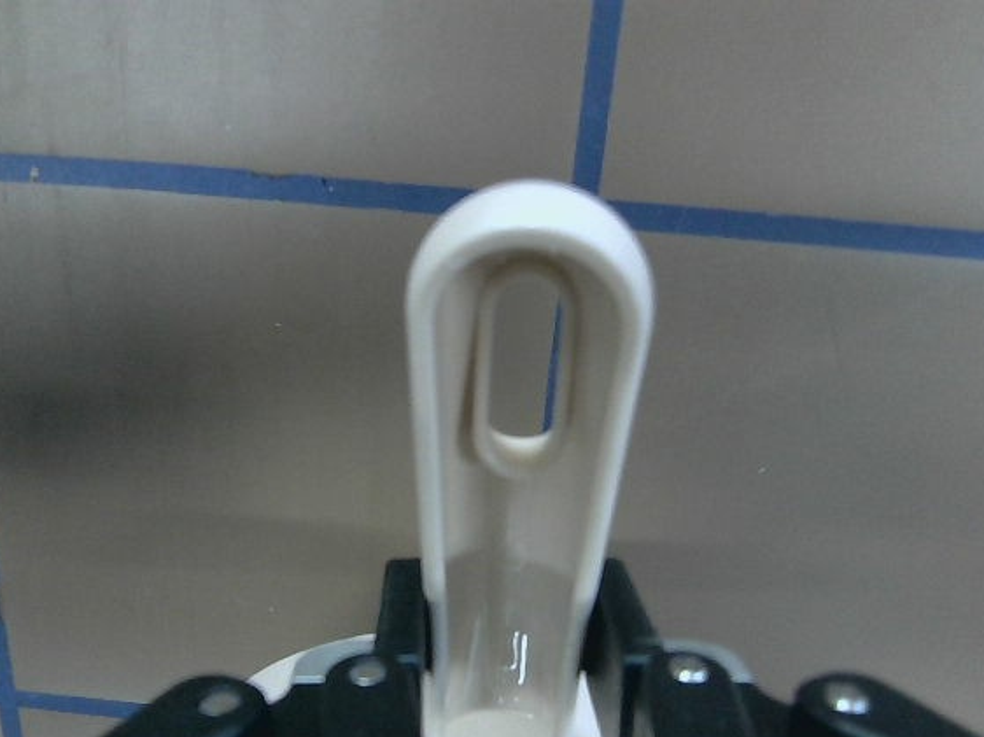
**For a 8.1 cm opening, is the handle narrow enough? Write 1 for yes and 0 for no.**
1

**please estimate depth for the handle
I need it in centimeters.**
about 14.7 cm

